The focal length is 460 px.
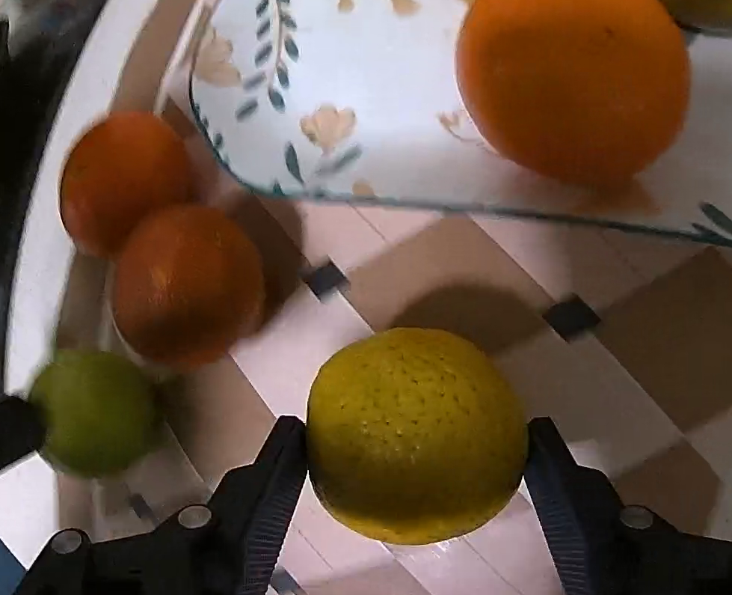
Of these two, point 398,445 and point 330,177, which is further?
point 330,177

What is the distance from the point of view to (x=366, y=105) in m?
0.151

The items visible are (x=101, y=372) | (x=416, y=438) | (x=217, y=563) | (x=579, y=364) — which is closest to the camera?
(x=217, y=563)

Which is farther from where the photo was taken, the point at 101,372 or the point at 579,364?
the point at 101,372

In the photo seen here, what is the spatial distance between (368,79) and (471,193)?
0.067m

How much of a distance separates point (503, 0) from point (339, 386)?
9.6 centimetres

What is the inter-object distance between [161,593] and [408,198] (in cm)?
10.6

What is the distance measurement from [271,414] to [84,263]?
5.64 inches

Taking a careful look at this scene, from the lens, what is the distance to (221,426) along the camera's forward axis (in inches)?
6.65

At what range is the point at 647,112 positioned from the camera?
0.082m

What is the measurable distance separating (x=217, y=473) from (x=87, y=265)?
132 millimetres

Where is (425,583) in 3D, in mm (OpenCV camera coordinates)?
(18, 96, 133)

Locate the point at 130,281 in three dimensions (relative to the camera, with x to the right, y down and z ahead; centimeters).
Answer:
(-7.2, -0.5, 12.7)

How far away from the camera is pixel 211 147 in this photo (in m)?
0.149

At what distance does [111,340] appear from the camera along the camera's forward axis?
20.0 centimetres

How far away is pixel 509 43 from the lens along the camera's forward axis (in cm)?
8.8

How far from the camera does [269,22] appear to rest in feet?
0.550

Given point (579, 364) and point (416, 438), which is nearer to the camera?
point (416, 438)

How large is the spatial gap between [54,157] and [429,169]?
266 mm

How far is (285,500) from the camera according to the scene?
3.71 inches

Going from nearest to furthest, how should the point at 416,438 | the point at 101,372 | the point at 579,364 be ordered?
the point at 416,438 < the point at 579,364 < the point at 101,372

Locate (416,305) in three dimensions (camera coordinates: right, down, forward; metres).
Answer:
(0.016, 0.003, 0.145)

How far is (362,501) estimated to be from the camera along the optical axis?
93mm
